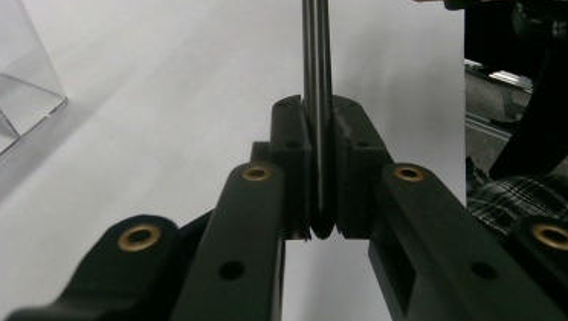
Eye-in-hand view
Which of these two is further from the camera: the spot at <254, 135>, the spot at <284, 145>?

the spot at <254, 135>

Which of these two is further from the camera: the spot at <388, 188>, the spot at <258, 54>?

the spot at <258, 54>

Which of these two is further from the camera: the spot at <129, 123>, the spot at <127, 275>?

the spot at <129, 123>

